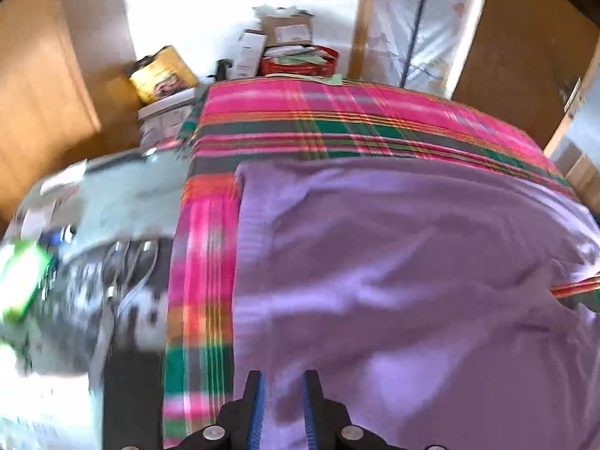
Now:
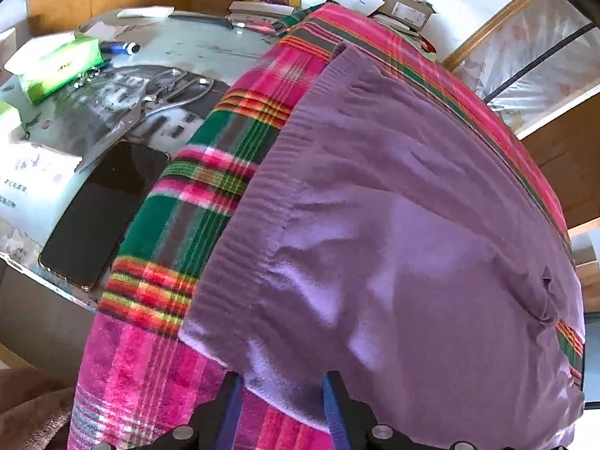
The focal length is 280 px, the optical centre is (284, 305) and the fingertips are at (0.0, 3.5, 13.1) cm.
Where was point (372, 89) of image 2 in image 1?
[297, 204]
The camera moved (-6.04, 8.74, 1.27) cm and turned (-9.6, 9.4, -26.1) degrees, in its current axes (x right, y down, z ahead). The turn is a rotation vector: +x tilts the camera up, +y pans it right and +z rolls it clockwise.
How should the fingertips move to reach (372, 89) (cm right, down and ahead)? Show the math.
In image 1: (297, 204)
Lens distortion: too large to triangulate
Depth by eye ≈ 18.4 cm
Right of the camera ≈ 7.9 cm
Down from the camera ≈ -19.2 cm
From the fingertips = (right, down, depth) − fingertips = (7.9, -19.2, 18.4) − (0.0, 3.5, 13.1) = (7.9, -22.7, 5.3) cm
Would closing now pinch that exact spot? no
